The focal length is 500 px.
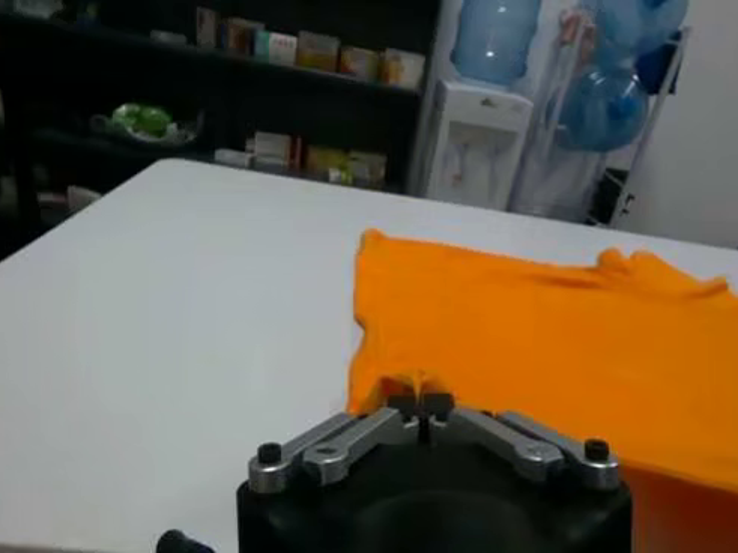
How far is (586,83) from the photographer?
5.308 ft

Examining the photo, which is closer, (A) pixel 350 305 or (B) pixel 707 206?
(A) pixel 350 305

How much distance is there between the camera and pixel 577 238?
72.2 centimetres

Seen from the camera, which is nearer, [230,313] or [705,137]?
[230,313]

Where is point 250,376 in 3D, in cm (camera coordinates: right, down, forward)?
(-8.4, 7.1, 35.5)

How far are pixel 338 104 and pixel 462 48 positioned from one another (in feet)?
1.774

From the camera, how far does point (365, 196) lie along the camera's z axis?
0.745 metres

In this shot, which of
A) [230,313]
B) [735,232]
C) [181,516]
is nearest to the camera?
[181,516]

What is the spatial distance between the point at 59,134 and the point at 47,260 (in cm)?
167.5

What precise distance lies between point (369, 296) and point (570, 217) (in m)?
1.871

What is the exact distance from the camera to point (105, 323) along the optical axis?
0.384 meters

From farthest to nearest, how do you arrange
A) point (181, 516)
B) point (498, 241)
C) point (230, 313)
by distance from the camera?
point (498, 241) → point (230, 313) → point (181, 516)

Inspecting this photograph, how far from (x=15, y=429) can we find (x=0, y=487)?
0.041 meters

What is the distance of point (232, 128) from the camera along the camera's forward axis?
2012 mm

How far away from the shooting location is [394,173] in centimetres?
201.0

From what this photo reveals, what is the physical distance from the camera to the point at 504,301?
507 mm

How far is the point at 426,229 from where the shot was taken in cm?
65.9

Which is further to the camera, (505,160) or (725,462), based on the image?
(505,160)

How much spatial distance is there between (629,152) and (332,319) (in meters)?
1.978

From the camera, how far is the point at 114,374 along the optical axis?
0.336 meters

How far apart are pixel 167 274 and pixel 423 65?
4.709 feet

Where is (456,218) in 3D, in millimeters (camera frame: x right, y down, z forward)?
(127, -84, 720)

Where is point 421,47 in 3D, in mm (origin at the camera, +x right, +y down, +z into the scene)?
(200, -865, 1876)
